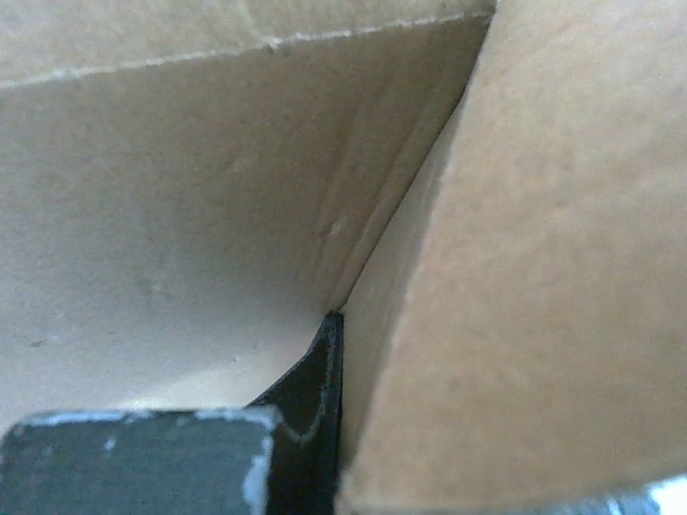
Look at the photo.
Please report the distance between the lens and pixel (x=377, y=158).
=> About 8.6 centimeters.
Please report the distance between the lens and pixel (x=393, y=126).
=> About 8.1 centimeters.
Please report the distance between the lens and pixel (x=542, y=226).
=> About 5.2 centimeters.
Please report the distance between the lens and pixel (x=208, y=267).
=> About 9.4 centimeters.
Please report the distance between the lens and pixel (x=490, y=442).
=> About 3.2 centimeters.
Please report the distance between the lens and pixel (x=350, y=171).
=> About 8.6 centimeters.
